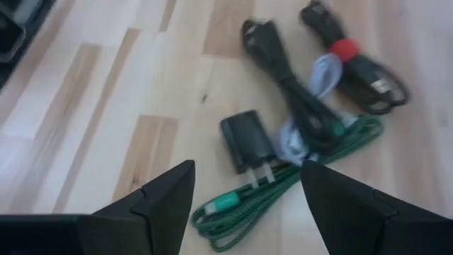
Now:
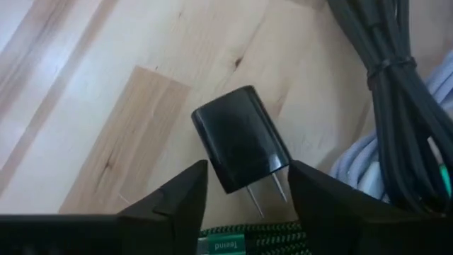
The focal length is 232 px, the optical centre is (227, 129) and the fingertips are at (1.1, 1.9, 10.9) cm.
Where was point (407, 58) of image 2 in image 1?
[291, 75]
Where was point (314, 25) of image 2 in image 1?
[242, 67]
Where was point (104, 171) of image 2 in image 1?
[132, 185]
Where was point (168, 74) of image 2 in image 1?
[162, 114]
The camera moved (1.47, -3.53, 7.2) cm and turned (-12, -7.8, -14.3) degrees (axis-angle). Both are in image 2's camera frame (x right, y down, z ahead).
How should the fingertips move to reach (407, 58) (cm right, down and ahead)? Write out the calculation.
Match in image 1: (291, 75)
Lens distortion: small
With the camera's turn undone = (291, 75) rotated by (12, 7.8, 14.3) degrees = (352, 41)
Parallax in x = 352 - 407 = -55 px
Pixels from centre = 352 - 227 = 125 px
Depth = (focal length * move right - pixels from centre * move ahead) / parallax = (232 * 1.47 - 125 * 7.2) / (-55) = (341.04 - 900) / (-55) = -558.96 / (-55) = 10.2 cm
Right of the camera = (x - centre x) * depth / focal length = (407 - 227) * 10.2 / 232 = 7.9 cm
Down from the camera = (y - centre y) * depth / focal length = (58 - 129) * 10.2 / 232 = -3.1 cm
Offset = (right, down, depth) - fingertips = (7.9, -3.1, 10.2) - (1.1, 1.9, 10.9) = (6.8, -5.0, -0.7) cm
Between the fingers? no
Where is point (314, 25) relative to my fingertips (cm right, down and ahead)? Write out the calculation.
Match in image 1: (242, 67)
Lens distortion: small
With the camera's turn undone = (242, 67) rotated by (12, 7.8, 14.3) degrees = (300, 20)
Parallax in x = 300 - 314 = -14 px
Pixels from centre = 300 - 227 = 73 px
Depth = (focal length * move right - pixels from centre * move ahead) / parallax = (232 * 1.47 - 73 * 7.2) / (-14) = (341.04 - 525.6) / (-14) = -184.56 / (-14) = 13.2 cm
Right of the camera = (x - centre x) * depth / focal length = (314 - 227) * 13.2 / 232 = 4.9 cm
Down from the camera = (y - centre y) * depth / focal length = (25 - 129) * 13.2 / 232 = -5.9 cm
Offset = (right, down, depth) - fingertips = (4.9, -5.9, 13.2) - (1.1, 1.9, 10.9) = (3.8, -7.8, 2.3) cm
Between the fingers? no
